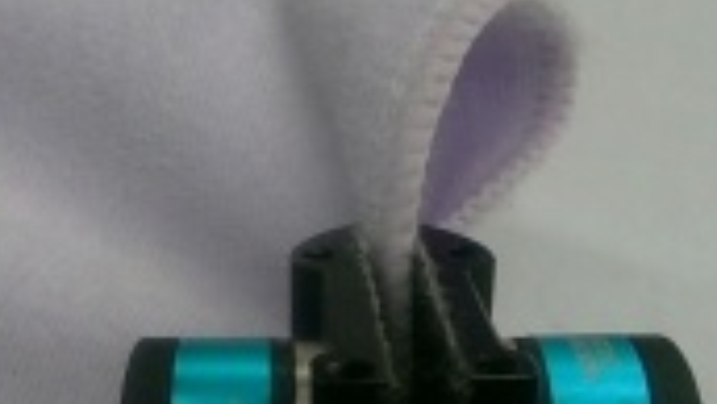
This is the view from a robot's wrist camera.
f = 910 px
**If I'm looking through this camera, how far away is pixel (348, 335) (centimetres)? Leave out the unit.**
8.3

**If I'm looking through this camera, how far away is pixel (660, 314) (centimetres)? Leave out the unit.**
16.9

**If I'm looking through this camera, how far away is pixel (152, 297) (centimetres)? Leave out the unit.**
13.9

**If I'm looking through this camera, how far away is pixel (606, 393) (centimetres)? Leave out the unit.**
7.8

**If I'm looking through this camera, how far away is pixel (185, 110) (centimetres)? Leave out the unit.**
14.0

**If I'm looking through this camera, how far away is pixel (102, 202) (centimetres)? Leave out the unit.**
15.3

